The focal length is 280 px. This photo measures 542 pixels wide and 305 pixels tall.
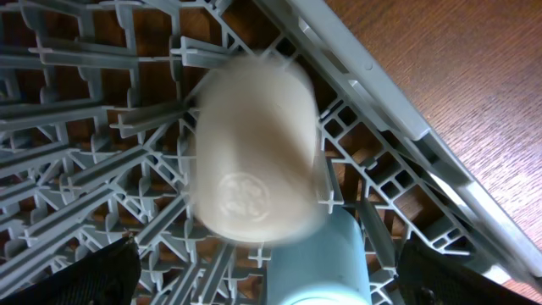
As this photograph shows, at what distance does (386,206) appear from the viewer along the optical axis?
0.741 feet

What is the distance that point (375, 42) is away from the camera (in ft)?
0.643

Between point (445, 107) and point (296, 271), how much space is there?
0.528ft

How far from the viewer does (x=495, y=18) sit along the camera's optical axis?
18.4 cm

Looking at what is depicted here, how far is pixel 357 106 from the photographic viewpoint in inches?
7.95

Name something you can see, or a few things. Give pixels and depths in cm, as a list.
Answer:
- grey rack [77,127]: 24.1 cm
- cream cup [255,152]: 13.3 cm
- light-blue cup [318,257]: 15.6 cm

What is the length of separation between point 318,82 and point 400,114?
93mm

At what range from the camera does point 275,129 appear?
0.436 ft

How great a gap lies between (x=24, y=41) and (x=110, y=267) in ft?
0.828

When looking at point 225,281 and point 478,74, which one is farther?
point 225,281

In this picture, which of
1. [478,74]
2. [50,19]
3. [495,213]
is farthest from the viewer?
[50,19]

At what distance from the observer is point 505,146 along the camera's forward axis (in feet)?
0.672

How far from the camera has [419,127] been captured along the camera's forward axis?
125mm

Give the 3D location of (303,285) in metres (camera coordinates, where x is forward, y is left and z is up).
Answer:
(0.144, -0.018, -0.070)

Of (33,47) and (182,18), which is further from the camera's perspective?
(33,47)

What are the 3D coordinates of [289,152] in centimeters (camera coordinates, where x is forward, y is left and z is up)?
(13.5, -1.0, 0.0)

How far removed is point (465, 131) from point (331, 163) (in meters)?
0.102

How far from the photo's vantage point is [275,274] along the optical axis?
163 mm
